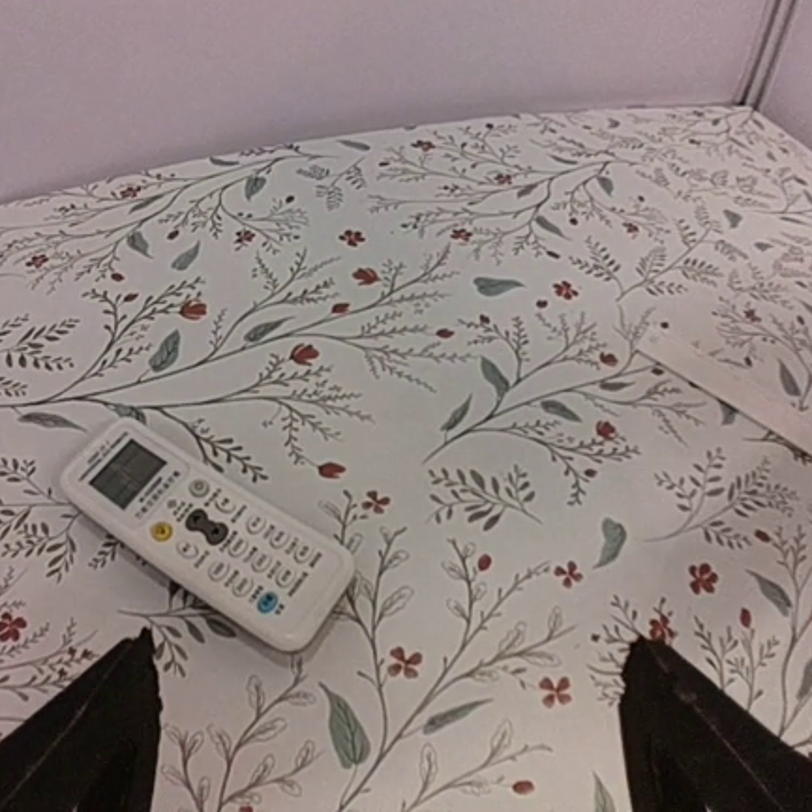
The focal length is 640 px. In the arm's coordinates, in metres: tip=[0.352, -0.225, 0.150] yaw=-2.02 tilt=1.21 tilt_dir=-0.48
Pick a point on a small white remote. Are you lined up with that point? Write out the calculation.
Small white remote: at (267, 569)
Going straight down, the gripper lands at: (354, 771)
Error right in the image ≈ -0.037 m
Error up in the image ≈ 0.073 m
Image right, in the arm's axes = (cos(yaw), sin(yaw)) = (cos(-2.02), sin(-2.02)) = (-0.434, -0.901)
Image up, in the arm's axes = (-sin(yaw), cos(yaw)) = (0.901, -0.434)
Move = error right × image right + error up × image up = -0.037 × (-0.434, -0.901) + 0.073 × (0.901, -0.434) = (0.082, 0.002) m
Goal = tip + move = (0.352, -0.225) + (0.082, 0.002) = (0.434, -0.223) m
Length of the move = √(0.082² + 0.002²) = 0.082 m
Lined up (within 0.02 m)? 0.082 ≥ 0.02, so no
